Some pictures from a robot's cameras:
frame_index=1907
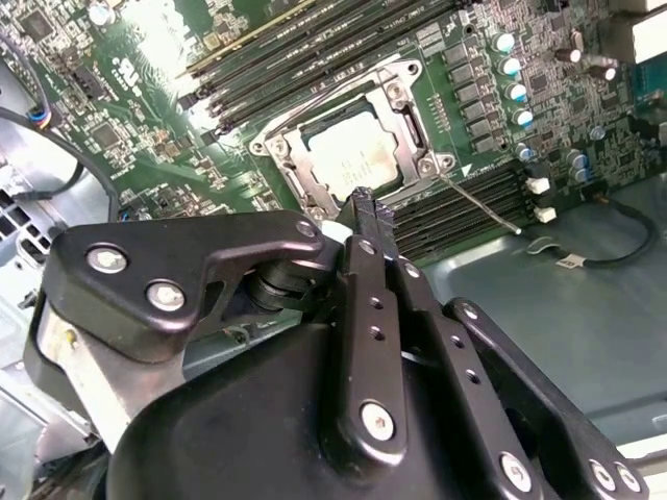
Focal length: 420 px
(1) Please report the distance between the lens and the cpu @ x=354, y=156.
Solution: Its depth is about 0.230m.
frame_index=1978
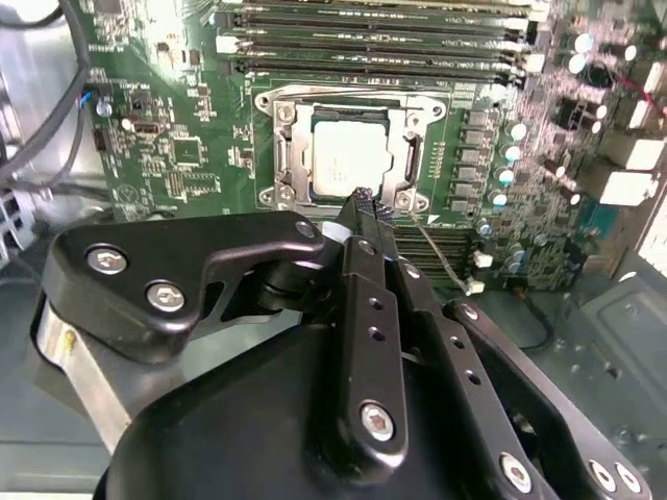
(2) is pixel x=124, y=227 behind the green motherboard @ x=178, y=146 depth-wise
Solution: No.
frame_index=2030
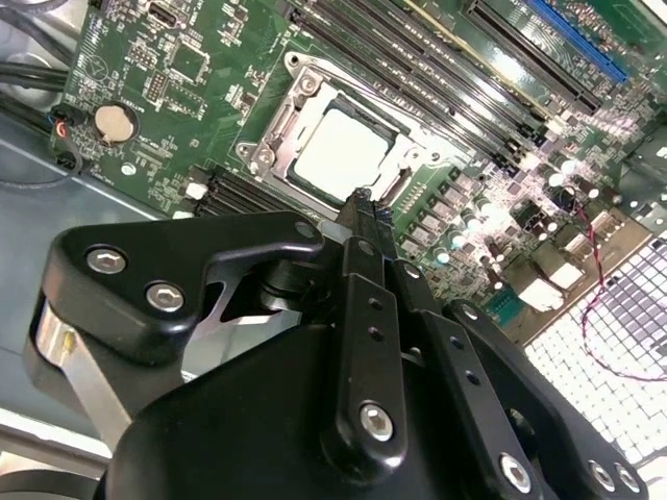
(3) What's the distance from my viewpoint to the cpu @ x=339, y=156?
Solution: I'd estimate 0.228m.
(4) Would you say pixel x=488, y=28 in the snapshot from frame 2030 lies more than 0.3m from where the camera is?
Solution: No.
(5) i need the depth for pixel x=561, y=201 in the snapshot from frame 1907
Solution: Depth: 0.252m.
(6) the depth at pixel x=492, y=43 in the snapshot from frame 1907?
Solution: Its depth is about 0.207m.
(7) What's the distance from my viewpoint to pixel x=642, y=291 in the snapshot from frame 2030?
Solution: I'd say 0.216m.
